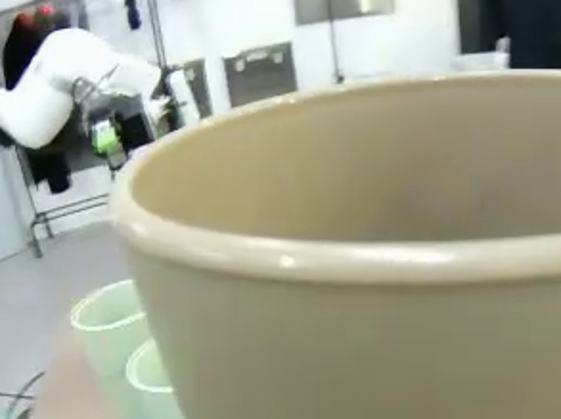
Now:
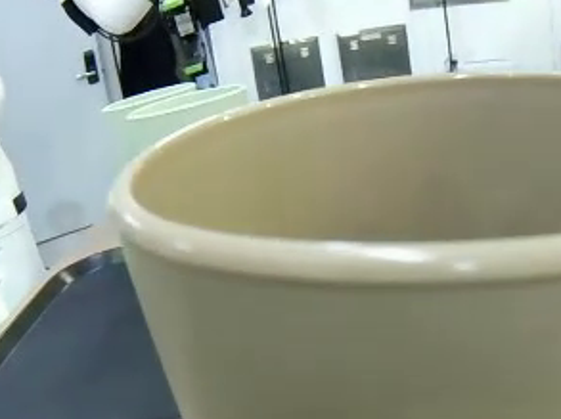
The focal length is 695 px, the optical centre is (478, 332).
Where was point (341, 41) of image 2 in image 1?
[227, 62]
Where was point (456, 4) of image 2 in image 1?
[342, 19]
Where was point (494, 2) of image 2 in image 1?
[380, 16]
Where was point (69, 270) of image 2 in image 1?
out of view
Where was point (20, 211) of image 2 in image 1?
out of view
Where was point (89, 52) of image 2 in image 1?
out of view
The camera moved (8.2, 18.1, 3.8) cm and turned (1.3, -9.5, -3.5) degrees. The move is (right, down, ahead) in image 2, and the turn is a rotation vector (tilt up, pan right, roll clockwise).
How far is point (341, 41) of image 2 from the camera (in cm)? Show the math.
Same point in image 1: (227, 62)
Lens distortion: too large to triangulate
Depth by eye ~ 385.0 cm
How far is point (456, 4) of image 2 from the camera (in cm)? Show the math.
Same point in image 1: (342, 19)
Lens distortion: too large to triangulate
Depth by eye ~ 389.4 cm
